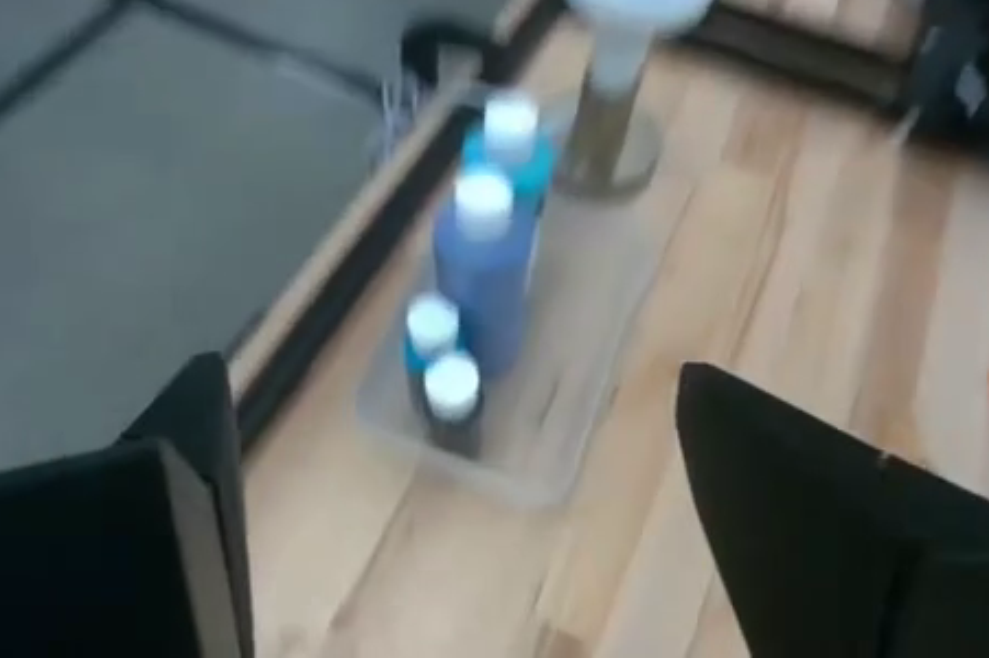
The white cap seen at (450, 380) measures 0.027 m across.
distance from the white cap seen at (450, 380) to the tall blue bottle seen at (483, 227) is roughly 0.076 m
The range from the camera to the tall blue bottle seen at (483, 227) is 0.337 m.
